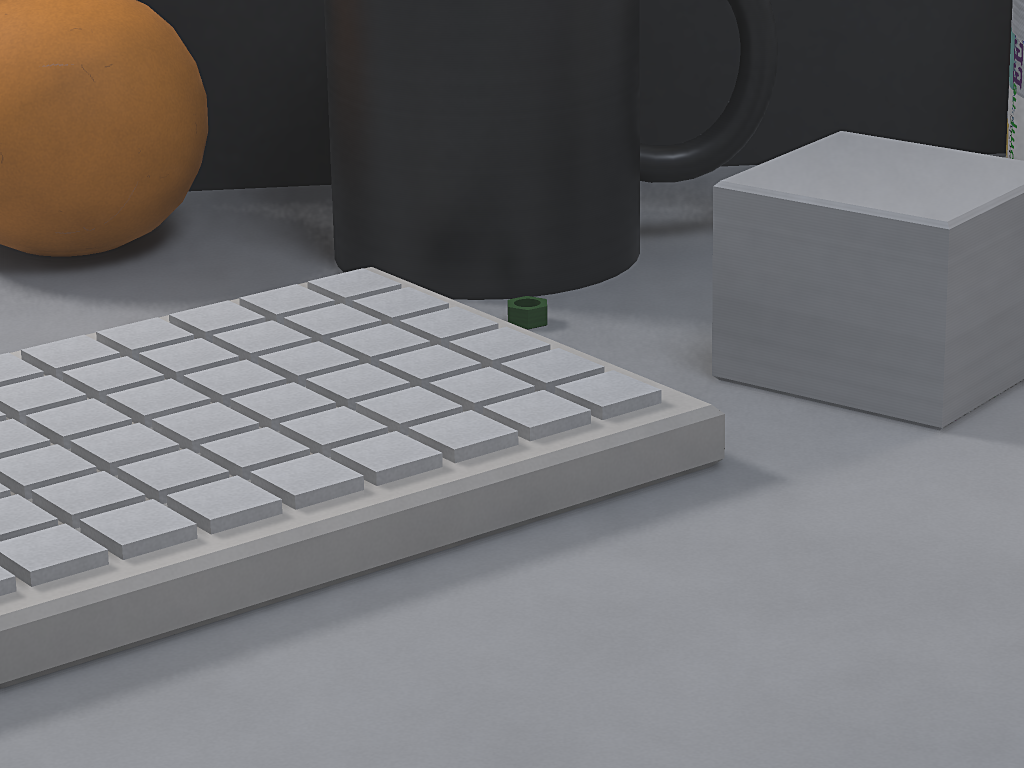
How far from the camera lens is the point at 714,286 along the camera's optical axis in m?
0.639

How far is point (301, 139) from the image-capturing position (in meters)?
0.802

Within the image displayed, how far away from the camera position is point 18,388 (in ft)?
1.968

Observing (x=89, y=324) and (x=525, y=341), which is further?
(x=89, y=324)

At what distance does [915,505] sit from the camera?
1.885 feet

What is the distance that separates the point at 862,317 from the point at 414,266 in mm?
136

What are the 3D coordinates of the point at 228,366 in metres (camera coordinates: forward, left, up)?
(0.611, 0.062, 0.004)

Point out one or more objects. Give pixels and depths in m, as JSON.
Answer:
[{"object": "nut", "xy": [528, 312], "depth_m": 0.681}]

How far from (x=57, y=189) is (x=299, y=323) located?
106mm

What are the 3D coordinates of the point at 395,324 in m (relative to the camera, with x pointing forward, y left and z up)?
(0.642, 0.027, 0.014)

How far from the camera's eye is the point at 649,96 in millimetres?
809

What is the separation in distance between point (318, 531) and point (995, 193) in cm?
17.9

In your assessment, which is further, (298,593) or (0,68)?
(0,68)

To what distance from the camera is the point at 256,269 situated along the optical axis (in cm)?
73.3

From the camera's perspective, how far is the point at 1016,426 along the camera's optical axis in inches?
24.25

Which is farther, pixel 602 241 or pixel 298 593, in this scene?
pixel 602 241

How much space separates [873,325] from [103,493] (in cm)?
17.7

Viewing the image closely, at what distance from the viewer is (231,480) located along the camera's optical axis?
1.799 feet
